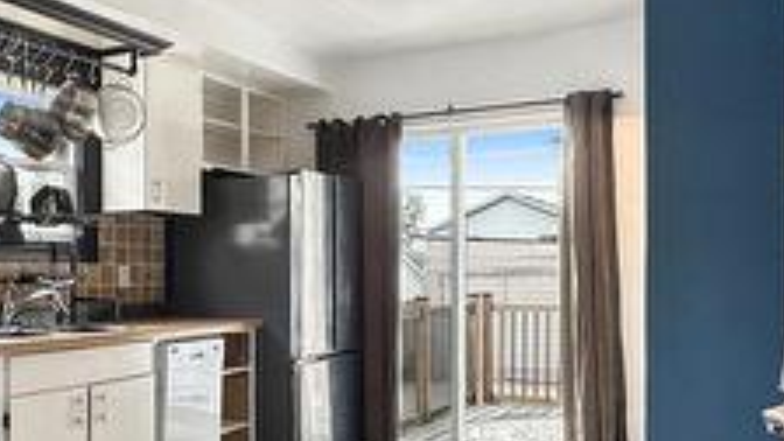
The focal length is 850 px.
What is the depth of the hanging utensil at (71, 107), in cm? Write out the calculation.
Edges: (74, 80), (75, 142)
True size ≈ 25.4 cm
Apparent size = √((75 − 74)² + (142 − 80)²) = 62 px
Depth = focal length × true size ÷ apparent size = 850 × 25.4 ÷ 62 = 348.2 cm
